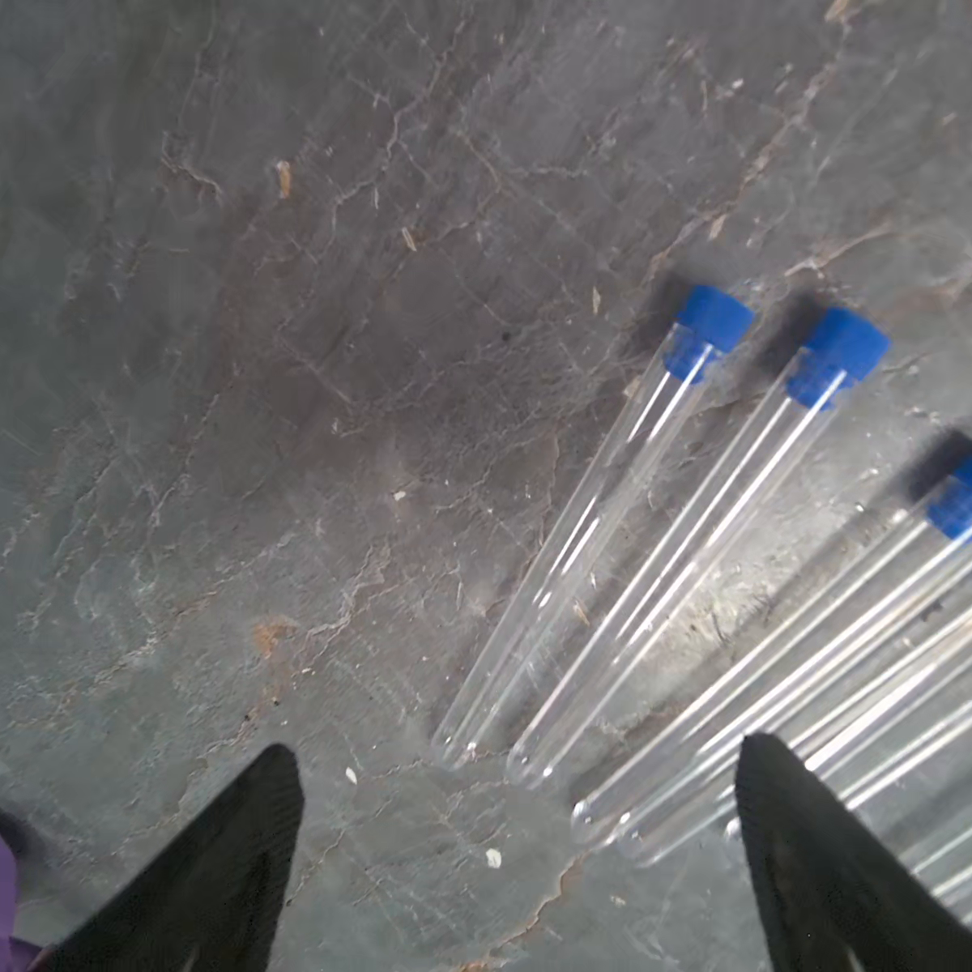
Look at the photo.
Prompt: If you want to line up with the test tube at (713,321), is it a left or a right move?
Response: Right.

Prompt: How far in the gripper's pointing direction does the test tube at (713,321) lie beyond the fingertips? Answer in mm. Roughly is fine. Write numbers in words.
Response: Seventy-one millimetres.

